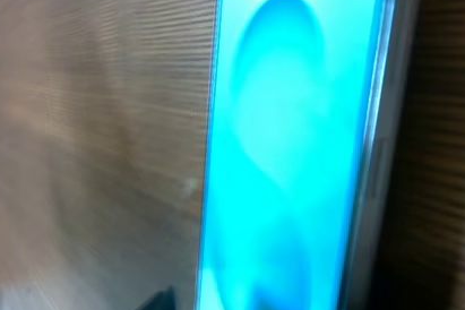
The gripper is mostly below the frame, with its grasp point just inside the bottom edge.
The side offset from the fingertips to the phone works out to 0.5 inches to the right.
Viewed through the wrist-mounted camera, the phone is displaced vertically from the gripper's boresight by 2.6 inches up.
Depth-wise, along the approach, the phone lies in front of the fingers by 0.8 inches.
